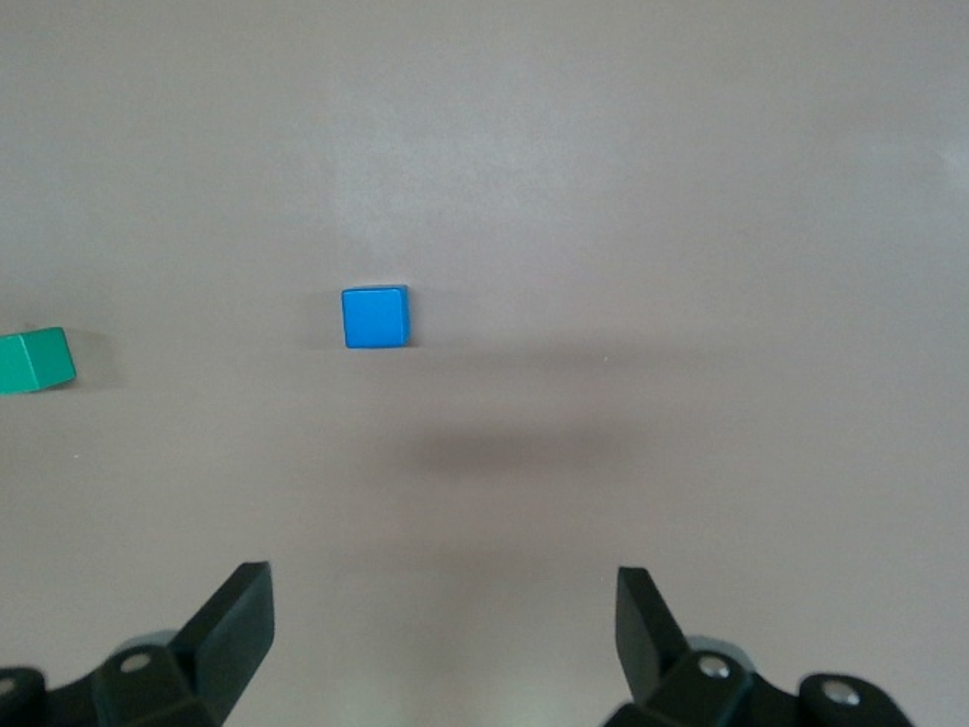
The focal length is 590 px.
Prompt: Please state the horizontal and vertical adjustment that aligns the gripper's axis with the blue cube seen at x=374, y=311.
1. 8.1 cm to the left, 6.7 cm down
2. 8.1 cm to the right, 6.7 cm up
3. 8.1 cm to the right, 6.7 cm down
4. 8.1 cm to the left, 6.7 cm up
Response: 4

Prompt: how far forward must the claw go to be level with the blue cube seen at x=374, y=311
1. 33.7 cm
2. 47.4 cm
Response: 1

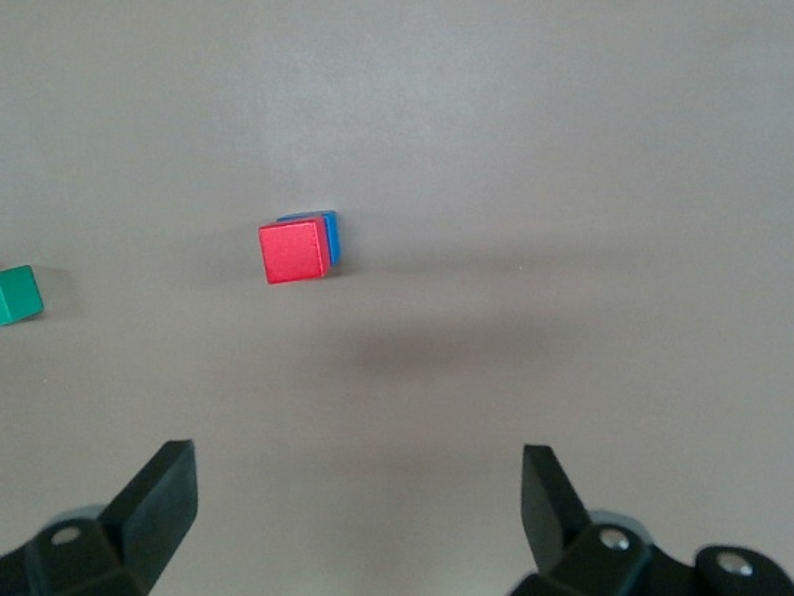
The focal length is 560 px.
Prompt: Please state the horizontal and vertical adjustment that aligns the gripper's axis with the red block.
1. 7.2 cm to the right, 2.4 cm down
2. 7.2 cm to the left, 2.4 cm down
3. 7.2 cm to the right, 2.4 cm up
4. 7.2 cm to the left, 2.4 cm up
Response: 4

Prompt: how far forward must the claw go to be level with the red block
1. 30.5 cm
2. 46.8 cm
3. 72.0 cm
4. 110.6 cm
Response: 1

